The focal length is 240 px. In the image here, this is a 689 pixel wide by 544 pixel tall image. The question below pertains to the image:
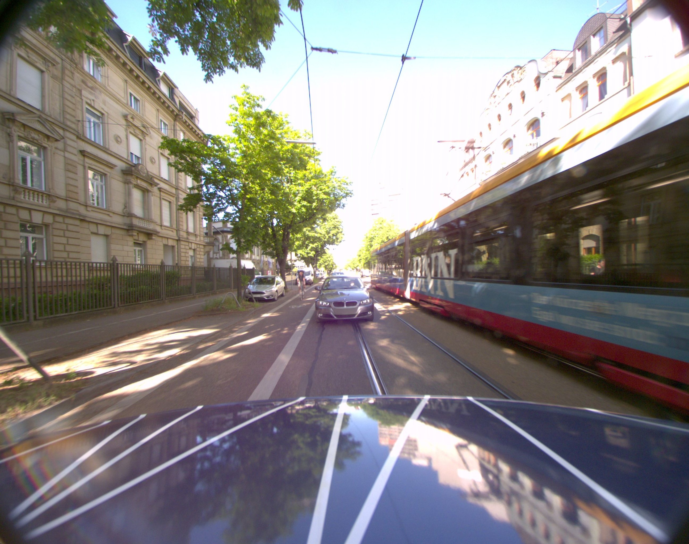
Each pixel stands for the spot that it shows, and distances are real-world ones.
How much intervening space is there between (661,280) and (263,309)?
1178 centimetres

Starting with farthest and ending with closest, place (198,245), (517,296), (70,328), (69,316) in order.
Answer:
1. (198,245)
2. (69,316)
3. (70,328)
4. (517,296)

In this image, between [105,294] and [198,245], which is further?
[198,245]

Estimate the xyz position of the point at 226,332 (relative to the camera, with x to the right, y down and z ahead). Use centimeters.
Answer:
(-365, 177, 743)

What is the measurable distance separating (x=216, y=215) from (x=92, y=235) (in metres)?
10.1

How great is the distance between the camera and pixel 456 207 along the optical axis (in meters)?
6.06

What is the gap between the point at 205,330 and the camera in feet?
24.9

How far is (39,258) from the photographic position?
12.1 meters

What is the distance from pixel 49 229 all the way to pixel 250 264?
52.4 ft

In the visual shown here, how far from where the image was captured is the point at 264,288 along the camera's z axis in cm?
1353

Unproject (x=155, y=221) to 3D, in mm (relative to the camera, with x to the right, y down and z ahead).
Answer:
(-15183, -4243, 19292)

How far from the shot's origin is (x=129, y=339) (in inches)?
247

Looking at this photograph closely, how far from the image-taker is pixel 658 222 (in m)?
4.12

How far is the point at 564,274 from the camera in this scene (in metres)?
3.10

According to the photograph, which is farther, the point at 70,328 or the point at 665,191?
the point at 70,328

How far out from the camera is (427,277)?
793cm

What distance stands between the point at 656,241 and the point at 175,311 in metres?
14.3

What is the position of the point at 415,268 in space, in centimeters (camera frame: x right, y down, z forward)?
(270, -23, 932)

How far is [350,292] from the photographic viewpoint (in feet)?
25.6

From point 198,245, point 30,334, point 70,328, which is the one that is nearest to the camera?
point 30,334

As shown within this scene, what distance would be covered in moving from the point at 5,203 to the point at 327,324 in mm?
15111

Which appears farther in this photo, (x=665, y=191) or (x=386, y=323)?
(x=386, y=323)

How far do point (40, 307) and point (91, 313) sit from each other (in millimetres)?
2951
